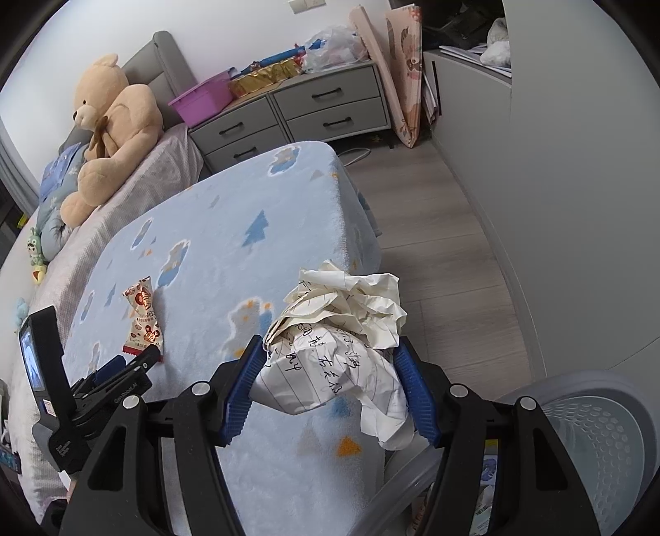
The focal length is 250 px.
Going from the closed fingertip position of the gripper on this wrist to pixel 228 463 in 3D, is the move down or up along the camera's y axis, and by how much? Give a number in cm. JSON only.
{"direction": "down", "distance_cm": 11.0}

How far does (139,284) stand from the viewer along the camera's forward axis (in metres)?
0.25

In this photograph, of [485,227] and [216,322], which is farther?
[485,227]

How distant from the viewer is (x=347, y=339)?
3.74 inches

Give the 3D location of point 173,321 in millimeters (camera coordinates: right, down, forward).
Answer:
(-183, 52, 249)

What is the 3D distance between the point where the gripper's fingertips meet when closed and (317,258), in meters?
0.12

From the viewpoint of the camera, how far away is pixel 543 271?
401 mm

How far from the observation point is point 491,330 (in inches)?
21.04

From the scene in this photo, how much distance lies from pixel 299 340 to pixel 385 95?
45.50 inches

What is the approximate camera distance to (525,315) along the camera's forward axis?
0.49m

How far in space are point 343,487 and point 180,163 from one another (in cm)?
123.5

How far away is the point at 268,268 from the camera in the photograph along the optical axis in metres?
0.25

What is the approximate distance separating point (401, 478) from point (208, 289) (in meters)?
0.25

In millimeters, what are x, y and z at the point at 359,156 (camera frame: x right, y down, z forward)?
(137, -575, 1120)

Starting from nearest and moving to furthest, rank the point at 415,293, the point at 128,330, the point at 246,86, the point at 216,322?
the point at 216,322 → the point at 128,330 → the point at 415,293 → the point at 246,86

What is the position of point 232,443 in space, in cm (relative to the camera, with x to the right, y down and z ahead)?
(-7.7, 13.1, 15.6)

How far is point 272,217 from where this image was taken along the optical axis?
0.959 feet

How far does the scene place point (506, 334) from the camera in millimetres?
514

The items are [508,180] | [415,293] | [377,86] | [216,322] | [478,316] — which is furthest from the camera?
[377,86]

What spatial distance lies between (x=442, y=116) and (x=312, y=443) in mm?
1103

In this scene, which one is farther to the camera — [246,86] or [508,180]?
[246,86]

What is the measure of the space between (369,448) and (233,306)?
17.5 centimetres

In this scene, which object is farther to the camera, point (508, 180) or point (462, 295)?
point (462, 295)

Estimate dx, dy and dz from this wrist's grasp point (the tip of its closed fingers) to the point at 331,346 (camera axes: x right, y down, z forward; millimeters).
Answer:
(-1, -11, -38)

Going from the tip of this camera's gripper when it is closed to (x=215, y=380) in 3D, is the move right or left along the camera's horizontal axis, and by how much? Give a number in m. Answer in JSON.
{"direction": "left", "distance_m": 0.043}

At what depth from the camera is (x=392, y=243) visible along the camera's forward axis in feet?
2.61

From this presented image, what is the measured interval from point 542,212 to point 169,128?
1572 mm
